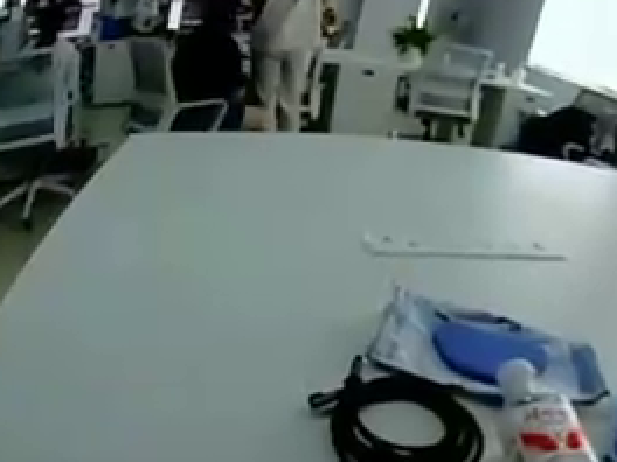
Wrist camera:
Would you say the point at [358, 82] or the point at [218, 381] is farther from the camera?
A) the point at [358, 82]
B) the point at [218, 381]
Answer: A
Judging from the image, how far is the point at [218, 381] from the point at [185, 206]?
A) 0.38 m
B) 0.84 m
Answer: A
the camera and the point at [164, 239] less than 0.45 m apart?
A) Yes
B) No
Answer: B
